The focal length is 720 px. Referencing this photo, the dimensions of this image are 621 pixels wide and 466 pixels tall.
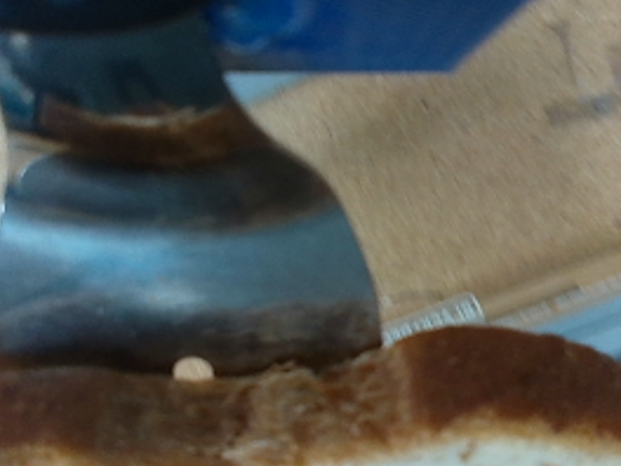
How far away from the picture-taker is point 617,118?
0.332 m

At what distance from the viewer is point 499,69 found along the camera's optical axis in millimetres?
326

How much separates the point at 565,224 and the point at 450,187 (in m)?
0.060

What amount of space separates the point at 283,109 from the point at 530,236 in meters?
0.136

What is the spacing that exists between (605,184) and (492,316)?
0.083 meters

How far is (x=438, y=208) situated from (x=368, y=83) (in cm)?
7.0

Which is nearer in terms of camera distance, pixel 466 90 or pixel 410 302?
pixel 466 90

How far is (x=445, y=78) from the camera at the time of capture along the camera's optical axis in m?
0.328

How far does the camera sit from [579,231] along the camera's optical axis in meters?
0.352

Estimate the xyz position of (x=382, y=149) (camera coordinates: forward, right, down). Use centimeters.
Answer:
(34.1, 3.4, -4.0)

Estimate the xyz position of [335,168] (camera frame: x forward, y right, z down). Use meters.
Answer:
(0.346, 0.012, -0.031)

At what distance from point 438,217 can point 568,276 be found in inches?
2.78

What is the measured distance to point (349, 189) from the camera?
0.349 m

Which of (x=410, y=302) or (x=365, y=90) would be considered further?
(x=410, y=302)

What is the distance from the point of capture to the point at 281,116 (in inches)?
13.28

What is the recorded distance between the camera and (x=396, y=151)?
0.342 m

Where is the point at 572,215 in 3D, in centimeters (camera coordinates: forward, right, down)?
(35.0, 12.8, -0.9)

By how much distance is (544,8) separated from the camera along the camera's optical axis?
315 mm

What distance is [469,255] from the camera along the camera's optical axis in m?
0.359

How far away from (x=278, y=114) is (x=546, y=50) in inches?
4.90
